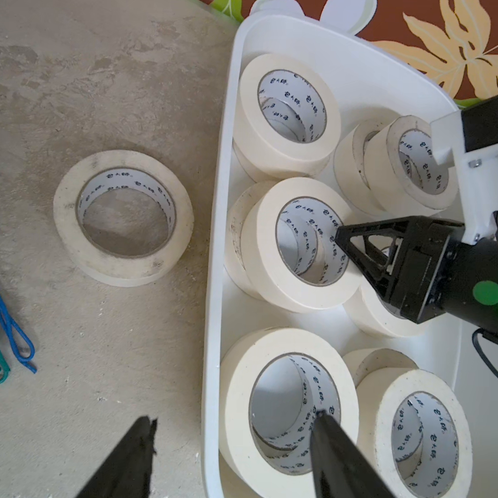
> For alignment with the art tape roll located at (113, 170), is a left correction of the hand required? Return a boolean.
true
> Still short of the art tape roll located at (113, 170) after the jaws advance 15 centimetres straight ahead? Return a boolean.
true
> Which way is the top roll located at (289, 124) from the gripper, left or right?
That's right.
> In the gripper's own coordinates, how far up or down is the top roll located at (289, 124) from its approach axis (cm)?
The gripper should go 5.8 centimetres up.
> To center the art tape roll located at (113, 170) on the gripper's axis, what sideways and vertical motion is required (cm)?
Shift 11.0 centimetres left and 3.3 centimetres up.
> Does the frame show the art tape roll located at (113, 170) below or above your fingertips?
In the frame, the art tape roll located at (113, 170) is above the fingertips.
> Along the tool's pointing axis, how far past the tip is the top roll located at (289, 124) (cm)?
34.5 centimetres.
